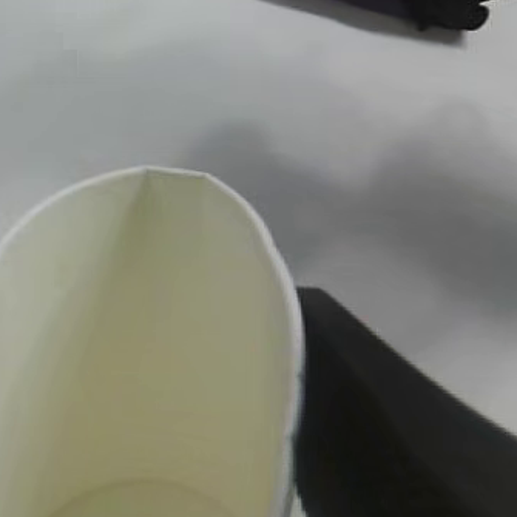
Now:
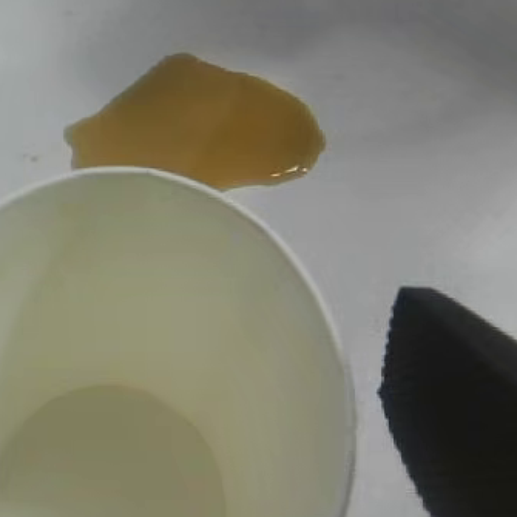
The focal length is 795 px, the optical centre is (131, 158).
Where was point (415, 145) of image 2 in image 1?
[400, 353]
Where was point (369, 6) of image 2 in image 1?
[350, 212]
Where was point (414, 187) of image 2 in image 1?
hidden
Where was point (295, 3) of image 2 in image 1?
[288, 210]
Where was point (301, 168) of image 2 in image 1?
hidden
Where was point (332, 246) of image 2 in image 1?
hidden
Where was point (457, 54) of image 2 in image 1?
[427, 260]
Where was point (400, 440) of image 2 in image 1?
on the gripper
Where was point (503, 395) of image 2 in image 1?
on the gripper
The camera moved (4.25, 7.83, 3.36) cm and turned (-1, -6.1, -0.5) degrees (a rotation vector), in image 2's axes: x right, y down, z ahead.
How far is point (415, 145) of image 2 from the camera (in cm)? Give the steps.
Same point in image 1: (400, 353)
Lens distortion: small
With the camera's turn undone = (400, 353) rotated by (1, 6.1, 0.5) degrees = (495, 349)
Disparity in y = 349 - 145 = 204 px
Pixels from centre = 349 - 158 = 191 px
Depth = (focal length * move down - pixels from centre * move ahead) / disparity = (795 * 7.83 - 191 * 3.36) / 204 = (6224.85 - 641.76) / 204 = 5583.09 / 204 = 27.4 cm
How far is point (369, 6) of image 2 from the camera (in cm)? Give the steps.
Same point in image 1: (350, 212)
Lens distortion: small
With the camera's turn undone = (350, 212) rotated by (1, 6.1, 0.5) degrees = (443, 202)
Disparity in y = 202 - 6 = 196 px
Pixels from centre = 202 - 158 = 44 px
Depth = (focal length * move down - pixels from centre * move ahead) / disparity = (795 * 7.83 - 44 * 3.36) / 196 = (6224.85 - 147.84) / 196 = 6077.01 / 196 = 31.0 cm
